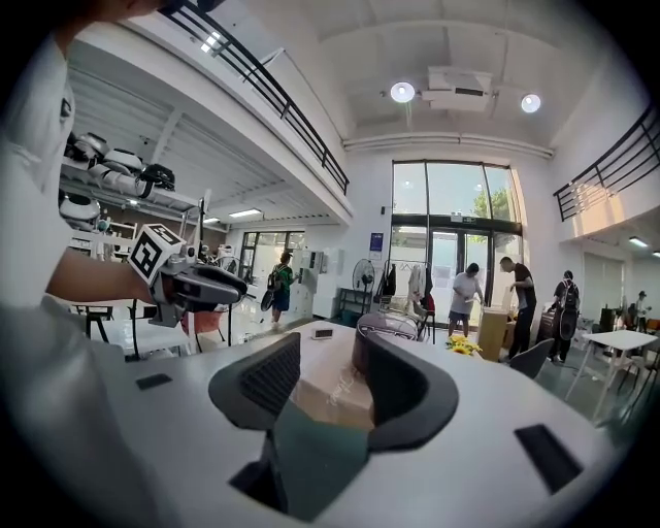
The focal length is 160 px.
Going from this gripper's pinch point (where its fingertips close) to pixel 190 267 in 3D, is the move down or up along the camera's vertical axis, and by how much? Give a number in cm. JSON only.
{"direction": "up", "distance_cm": 3.8}

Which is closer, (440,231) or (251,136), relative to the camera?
(251,136)

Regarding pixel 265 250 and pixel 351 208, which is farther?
pixel 265 250

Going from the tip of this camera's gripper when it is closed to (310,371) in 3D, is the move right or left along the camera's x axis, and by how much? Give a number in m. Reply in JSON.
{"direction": "left", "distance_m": 0.080}

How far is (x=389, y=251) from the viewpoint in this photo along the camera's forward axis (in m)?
3.674

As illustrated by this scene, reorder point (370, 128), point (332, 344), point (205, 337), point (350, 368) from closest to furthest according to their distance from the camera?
1. point (350, 368)
2. point (332, 344)
3. point (205, 337)
4. point (370, 128)

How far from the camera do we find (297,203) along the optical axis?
3648 mm

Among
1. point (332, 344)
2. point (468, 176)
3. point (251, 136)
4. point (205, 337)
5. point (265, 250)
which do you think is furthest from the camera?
point (265, 250)

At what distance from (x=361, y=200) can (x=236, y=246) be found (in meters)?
4.927

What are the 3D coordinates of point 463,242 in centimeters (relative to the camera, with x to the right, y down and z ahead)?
(319.3, -38.9, 311.3)

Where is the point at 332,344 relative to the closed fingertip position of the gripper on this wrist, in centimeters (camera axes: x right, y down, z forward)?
(1.2, 43.2, 70.8)

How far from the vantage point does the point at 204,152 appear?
1688mm

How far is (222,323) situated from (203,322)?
1.208m

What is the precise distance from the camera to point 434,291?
331.9 cm

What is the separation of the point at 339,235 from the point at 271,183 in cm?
216.3

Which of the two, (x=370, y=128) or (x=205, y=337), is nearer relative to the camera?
(x=205, y=337)

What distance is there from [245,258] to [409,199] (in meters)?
5.931

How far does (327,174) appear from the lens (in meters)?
2.665

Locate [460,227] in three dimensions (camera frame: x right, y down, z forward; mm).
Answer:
(3132, -768, 3130)

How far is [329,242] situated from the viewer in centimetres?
429.2

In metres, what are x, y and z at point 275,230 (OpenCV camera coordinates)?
(-1.942, -0.993, 5.219)

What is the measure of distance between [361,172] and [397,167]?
1.082 metres

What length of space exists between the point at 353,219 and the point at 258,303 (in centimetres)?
391.7

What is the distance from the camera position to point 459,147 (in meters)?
2.991

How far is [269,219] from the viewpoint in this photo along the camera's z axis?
5.192m

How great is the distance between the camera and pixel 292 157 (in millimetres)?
1927

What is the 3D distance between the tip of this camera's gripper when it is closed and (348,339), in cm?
90.6
